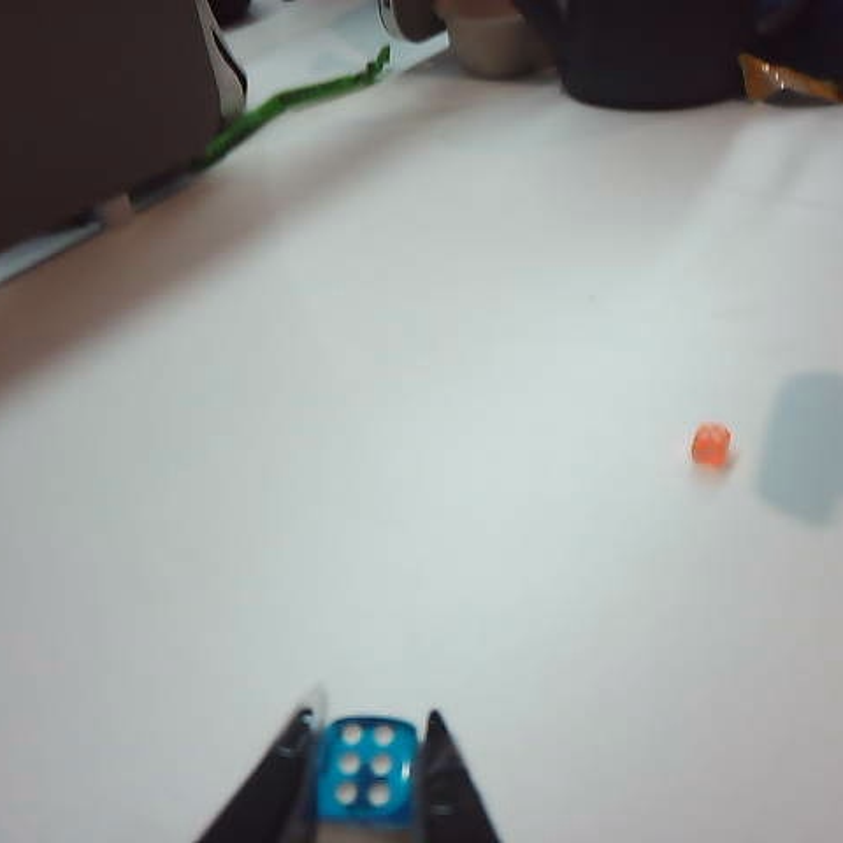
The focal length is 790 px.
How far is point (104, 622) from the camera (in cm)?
27.7
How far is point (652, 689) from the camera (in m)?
0.240
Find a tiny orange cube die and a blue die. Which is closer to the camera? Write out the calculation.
Tiny orange cube die: at (713, 438), depth ≈ 30.2 cm
Blue die: at (362, 782), depth ≈ 9.5 cm
Comparison: 9.5 < 30.2
Closer: blue die
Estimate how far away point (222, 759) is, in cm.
23.5
